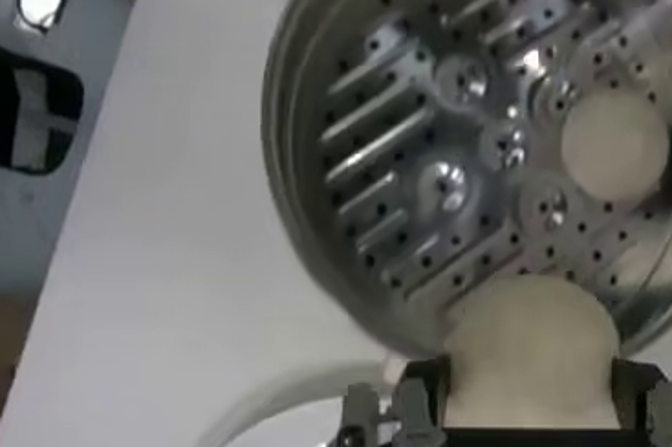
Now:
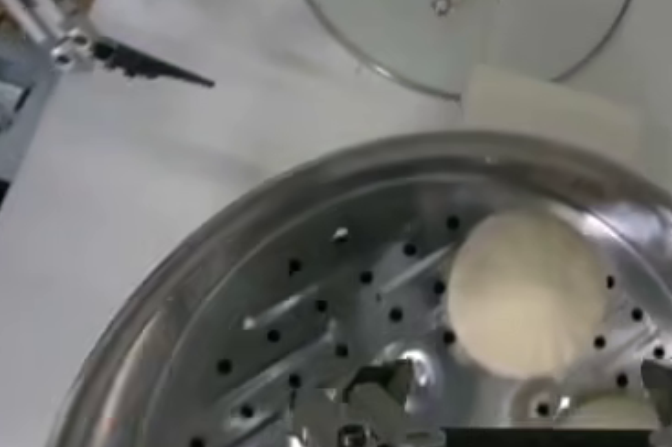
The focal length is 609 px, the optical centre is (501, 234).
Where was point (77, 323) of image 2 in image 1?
[194, 105]
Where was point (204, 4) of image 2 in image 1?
out of view
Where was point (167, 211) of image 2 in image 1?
[254, 20]
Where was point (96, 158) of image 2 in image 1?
out of view
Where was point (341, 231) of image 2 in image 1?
out of view
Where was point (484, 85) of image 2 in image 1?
out of view
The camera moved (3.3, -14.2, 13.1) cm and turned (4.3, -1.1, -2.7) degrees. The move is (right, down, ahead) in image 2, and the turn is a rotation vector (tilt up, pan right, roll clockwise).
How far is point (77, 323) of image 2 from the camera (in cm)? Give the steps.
Same point in image 1: (194, 105)
Lens distortion: small
With the camera's turn undone = (194, 105) rotated by (-4.3, 1.1, 2.7) degrees = (218, 139)
Disparity in y = 139 - 323 = -184 px
Pixels from centre = 139 - 234 = -95 px
Depth = (focal length · move down - pixels from centre · move ahead) / disparity = (609 · (-14.2) - (-95) · 13.1) / (-184) = (-8647.8 - (-1244.5)) / (-184) = -7403.3 / (-184) = 40.2 cm
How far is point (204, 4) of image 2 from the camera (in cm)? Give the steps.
Same point in image 1: out of view, so can't triangulate
Estimated depth ≈ 44.4 cm
